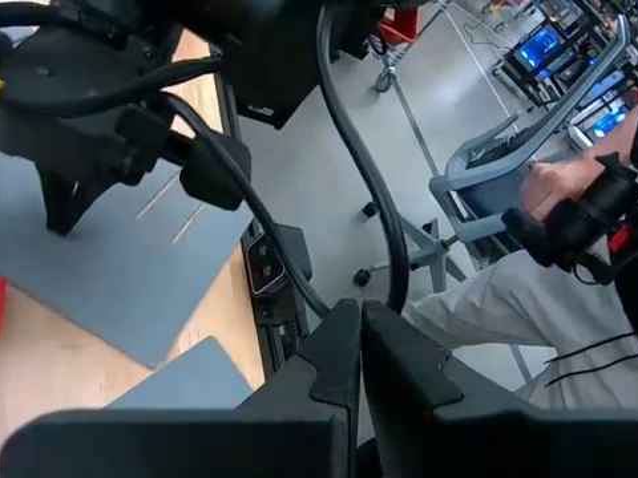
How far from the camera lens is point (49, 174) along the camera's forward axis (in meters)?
0.246

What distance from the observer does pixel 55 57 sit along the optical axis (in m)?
0.186

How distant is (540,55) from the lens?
414.5cm

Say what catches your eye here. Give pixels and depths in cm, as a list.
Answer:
- seated person [505, 300]: 87.2 cm

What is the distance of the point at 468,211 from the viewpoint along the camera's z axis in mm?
1447

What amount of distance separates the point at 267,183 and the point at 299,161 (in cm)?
24.6

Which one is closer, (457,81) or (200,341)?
(200,341)

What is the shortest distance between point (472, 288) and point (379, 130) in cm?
160.7

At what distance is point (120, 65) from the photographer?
7.79 inches

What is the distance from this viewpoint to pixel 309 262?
12.76 inches

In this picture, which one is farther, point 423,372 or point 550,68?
point 550,68

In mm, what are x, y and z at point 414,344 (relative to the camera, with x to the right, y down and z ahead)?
(17, 19, 78)

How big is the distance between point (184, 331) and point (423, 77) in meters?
3.322

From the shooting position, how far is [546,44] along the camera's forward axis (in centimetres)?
409.4

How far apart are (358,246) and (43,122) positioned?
1.623m

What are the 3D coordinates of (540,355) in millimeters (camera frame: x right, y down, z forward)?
(1137, 598, 2189)

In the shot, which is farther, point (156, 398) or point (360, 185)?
point (360, 185)

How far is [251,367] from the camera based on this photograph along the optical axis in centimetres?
31.2
